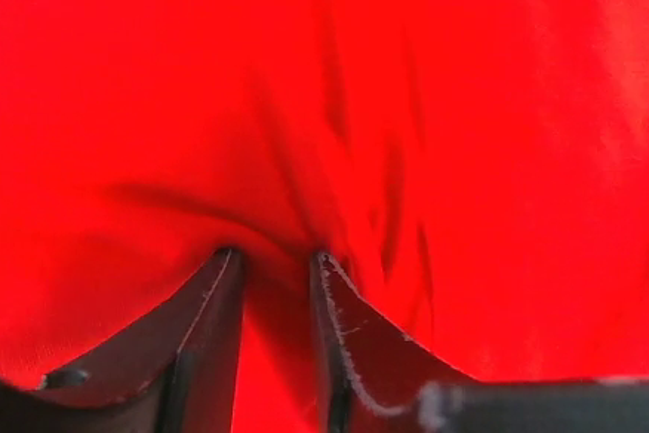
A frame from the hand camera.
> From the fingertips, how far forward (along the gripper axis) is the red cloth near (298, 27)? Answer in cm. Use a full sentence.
Counting only the direction the gripper points, the red cloth near (298, 27) is ahead of the jaw tips by 2.6 cm.
